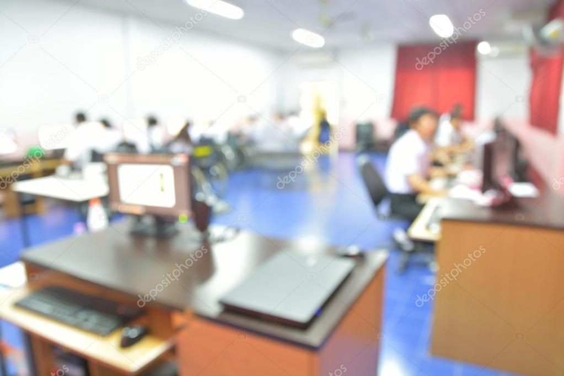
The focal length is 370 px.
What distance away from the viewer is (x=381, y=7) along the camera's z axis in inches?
230

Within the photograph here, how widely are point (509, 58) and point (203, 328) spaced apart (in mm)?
11012

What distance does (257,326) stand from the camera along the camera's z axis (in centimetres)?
113

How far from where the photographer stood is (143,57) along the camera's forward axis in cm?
673

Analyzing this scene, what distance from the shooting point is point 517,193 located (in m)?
2.62

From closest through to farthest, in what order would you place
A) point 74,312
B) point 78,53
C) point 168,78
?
point 74,312, point 78,53, point 168,78

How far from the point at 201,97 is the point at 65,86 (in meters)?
3.06

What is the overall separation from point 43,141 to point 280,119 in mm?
5389

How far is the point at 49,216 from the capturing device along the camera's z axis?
536 cm

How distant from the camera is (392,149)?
364 centimetres

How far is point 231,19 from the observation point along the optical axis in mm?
6840

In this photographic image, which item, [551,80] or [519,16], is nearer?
[551,80]

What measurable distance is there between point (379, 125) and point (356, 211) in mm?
6402

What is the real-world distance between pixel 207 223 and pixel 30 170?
10.6ft

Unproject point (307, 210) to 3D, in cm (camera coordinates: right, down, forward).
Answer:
(39, 34, 549)

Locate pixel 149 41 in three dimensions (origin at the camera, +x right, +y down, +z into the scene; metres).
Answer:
(-2.49, -2.75, 6.89)

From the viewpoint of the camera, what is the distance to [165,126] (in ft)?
24.1

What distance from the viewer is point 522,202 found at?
7.80 feet

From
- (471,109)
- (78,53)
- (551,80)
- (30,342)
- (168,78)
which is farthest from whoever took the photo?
(471,109)

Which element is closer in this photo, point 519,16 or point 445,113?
point 519,16

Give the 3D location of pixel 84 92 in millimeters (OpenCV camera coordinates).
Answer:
(-3206, -1540, 5945)

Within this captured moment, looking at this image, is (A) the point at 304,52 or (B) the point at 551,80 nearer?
(B) the point at 551,80

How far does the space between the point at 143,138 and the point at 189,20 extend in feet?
8.25
